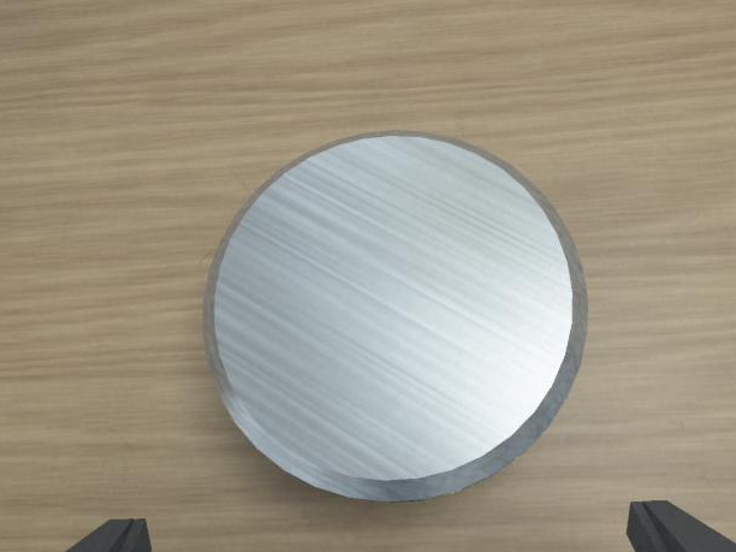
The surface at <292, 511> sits 163 millimeters from the camera.
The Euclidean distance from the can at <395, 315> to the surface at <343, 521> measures 57 millimeters.
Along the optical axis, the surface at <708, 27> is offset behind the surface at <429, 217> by 48 millimeters.
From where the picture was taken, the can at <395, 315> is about 140 millimeters away.
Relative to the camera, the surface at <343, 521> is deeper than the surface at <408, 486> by 31 millimeters.
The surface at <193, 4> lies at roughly 218 millimeters from the camera.
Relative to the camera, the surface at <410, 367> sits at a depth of 136 millimeters.
